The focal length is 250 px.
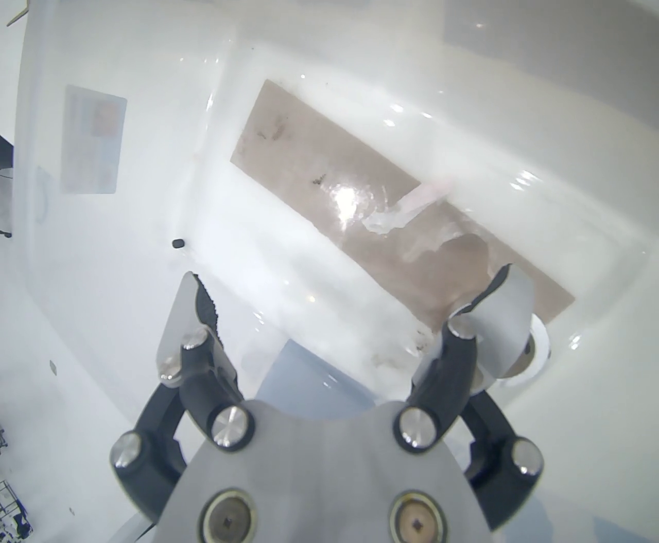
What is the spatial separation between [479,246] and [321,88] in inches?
4.97

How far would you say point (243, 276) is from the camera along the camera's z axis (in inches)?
7.53

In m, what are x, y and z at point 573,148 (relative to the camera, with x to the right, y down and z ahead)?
(0.112, -0.051, 0.105)

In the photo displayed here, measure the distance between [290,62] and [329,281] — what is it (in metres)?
0.138

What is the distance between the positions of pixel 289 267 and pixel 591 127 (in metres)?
0.176

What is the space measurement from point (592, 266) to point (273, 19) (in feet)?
0.733

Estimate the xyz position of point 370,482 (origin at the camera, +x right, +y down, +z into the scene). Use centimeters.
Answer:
(0.9, 4.5, 4.8)

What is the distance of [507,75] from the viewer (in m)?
0.109

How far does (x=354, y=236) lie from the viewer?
5.96 inches

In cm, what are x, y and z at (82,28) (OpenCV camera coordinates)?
(-25.2, -23.7, 21.4)

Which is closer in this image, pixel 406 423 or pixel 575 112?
pixel 406 423

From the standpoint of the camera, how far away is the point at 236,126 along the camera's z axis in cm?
16.8

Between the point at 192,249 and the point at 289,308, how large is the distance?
0.100m

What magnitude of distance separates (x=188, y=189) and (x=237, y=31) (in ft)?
0.379

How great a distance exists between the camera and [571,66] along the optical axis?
98mm

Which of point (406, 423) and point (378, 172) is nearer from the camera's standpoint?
point (406, 423)

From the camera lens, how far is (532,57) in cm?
10.3

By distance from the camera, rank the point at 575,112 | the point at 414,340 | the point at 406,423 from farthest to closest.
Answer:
the point at 414,340 → the point at 575,112 → the point at 406,423

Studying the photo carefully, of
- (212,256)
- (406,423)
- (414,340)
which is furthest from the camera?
(212,256)

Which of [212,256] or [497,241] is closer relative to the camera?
[497,241]

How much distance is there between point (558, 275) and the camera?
11.6 centimetres

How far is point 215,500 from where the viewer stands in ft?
0.148

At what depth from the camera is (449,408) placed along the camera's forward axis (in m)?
0.061
